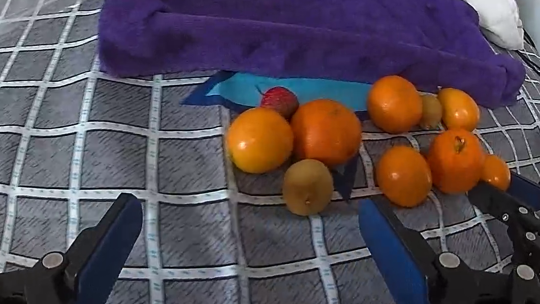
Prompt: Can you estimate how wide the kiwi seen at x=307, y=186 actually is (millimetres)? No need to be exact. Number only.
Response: 26

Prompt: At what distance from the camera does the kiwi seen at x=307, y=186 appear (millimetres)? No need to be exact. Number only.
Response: 140

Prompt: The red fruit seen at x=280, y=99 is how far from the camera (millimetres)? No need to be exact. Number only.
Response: 170

